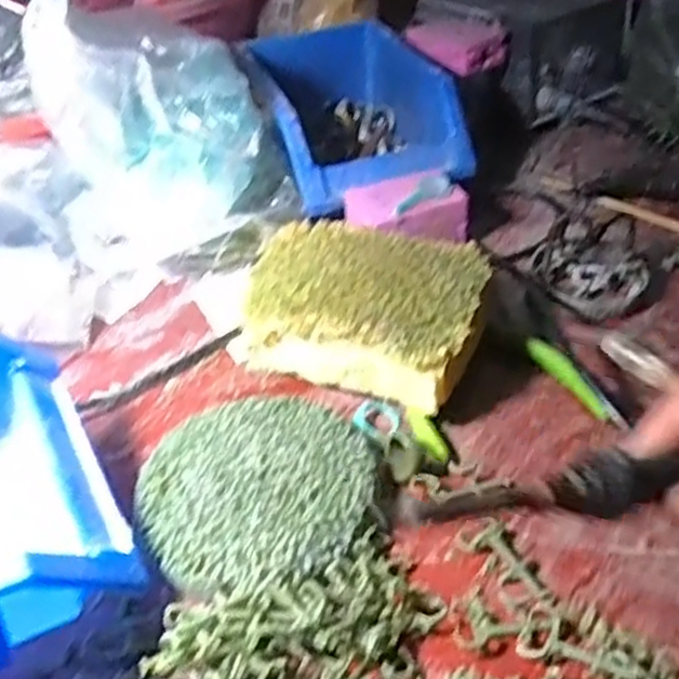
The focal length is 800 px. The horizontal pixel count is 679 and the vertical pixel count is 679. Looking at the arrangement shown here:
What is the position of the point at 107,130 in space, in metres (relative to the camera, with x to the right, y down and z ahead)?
(-0.132, -0.120, 0.460)

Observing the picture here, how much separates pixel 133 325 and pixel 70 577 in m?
0.217

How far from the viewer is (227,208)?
1.577 ft

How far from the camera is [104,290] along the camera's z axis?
0.504 m

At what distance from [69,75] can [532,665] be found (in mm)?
372

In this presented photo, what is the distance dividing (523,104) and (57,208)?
1.172 feet

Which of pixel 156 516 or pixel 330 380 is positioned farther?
pixel 330 380

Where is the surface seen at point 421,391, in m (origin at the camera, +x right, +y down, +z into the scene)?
(0.039, 0.025, 0.387)

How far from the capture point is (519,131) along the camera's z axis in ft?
2.048

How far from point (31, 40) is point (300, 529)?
297 mm

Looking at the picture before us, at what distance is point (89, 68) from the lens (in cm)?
43.8

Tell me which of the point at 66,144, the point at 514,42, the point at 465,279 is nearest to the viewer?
the point at 465,279

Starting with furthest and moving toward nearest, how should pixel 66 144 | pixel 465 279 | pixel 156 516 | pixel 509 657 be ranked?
1. pixel 66 144
2. pixel 465 279
3. pixel 156 516
4. pixel 509 657

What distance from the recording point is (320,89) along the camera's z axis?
63.9cm

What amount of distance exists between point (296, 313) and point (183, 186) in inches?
5.11

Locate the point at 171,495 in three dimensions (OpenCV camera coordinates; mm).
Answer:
(-72, 67, 350)

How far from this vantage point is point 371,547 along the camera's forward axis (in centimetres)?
33.6

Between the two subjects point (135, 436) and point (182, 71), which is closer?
point (135, 436)

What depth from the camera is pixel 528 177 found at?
589 mm

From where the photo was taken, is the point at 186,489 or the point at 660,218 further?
the point at 660,218

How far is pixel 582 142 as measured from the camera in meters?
0.610

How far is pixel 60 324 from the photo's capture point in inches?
17.61
